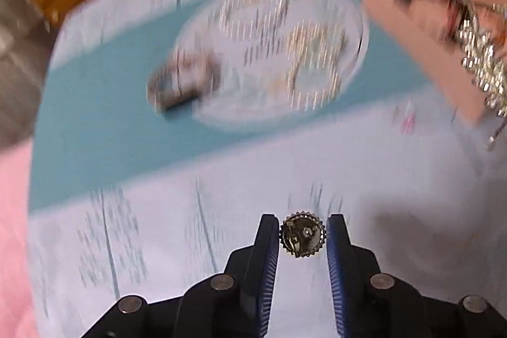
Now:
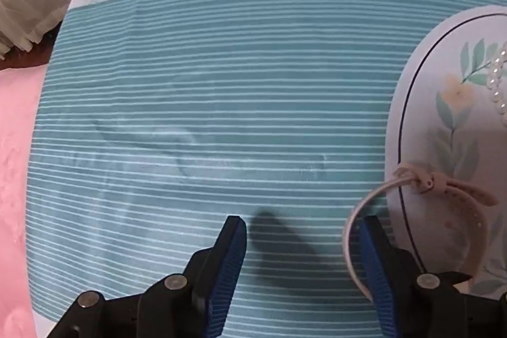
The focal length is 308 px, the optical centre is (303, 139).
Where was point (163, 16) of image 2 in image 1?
[91, 58]
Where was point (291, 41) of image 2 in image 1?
[138, 46]
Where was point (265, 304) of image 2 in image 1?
[126, 140]
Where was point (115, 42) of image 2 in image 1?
[72, 76]
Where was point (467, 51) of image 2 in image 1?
[210, 16]
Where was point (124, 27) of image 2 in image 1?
[75, 68]
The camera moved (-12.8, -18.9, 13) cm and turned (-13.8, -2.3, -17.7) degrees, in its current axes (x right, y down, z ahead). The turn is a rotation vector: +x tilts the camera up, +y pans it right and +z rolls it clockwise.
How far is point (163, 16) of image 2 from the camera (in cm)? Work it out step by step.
Same point in image 1: (91, 58)
Lens distortion: too large to triangulate
Estimated depth ≈ 16.7 cm
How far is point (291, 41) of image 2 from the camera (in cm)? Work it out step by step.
Same point in image 1: (138, 46)
Lens distortion: too large to triangulate
Estimated depth ≈ 15.7 cm
